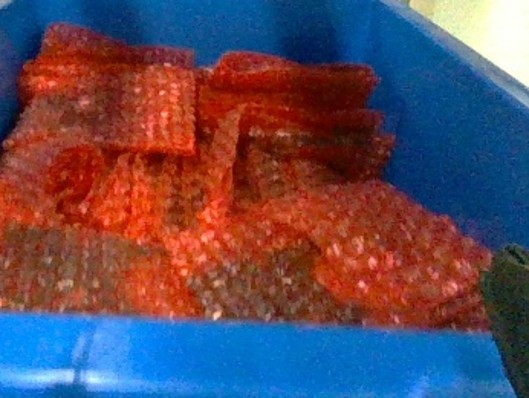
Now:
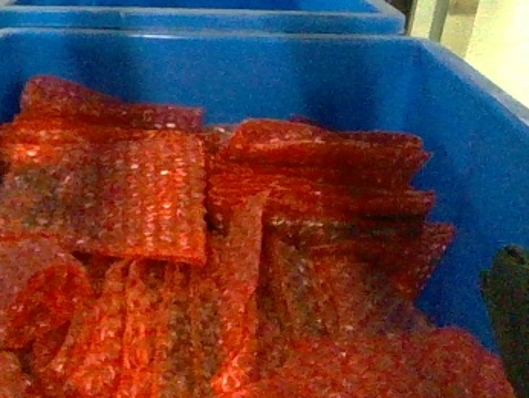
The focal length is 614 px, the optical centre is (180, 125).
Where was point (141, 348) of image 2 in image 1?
[145, 202]
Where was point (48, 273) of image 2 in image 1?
[73, 152]
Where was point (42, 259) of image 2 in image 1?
[67, 144]
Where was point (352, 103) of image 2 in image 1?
[321, 49]
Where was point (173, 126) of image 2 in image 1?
[169, 64]
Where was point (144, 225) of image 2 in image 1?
[146, 128]
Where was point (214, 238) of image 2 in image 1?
[203, 145]
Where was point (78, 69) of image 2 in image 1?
[89, 20]
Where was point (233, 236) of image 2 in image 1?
[217, 138]
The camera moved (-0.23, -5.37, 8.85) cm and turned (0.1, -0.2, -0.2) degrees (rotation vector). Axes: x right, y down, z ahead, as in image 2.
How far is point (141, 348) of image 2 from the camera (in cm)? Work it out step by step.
Match in image 1: (145, 202)
Lens distortion: small
With the camera's turn undone = (145, 202) rotated by (-0.1, 0.2, 0.2) degrees = (147, 203)
Parallax in y = 203 - 348 = -145 px
Pixels from centre = 203 - 125 = 78 px
Depth = (focal length * move down - pixels from centre * move ahead) / parallax = (614 * (-5.37) - 78 * 8.85) / (-145) = (-3297.18 - 690.3) / (-145) = -3987.48 / (-145) = 27.5 cm
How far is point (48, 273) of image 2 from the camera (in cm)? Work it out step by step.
Match in image 1: (73, 152)
Lens distortion: small
With the camera's turn undone = (73, 152) rotated by (-0.1, 0.2, 0.2) degrees = (75, 153)
Parallax in y = 153 - 273 = -120 px
Pixels from centre = 153 - 125 = 28 px
Depth = (focal length * move down - pixels from centre * move ahead) / parallax = (614 * (-5.37) - 28 * 8.85) / (-120) = (-3297.18 - 247.8) / (-120) = -3544.98 / (-120) = 29.5 cm
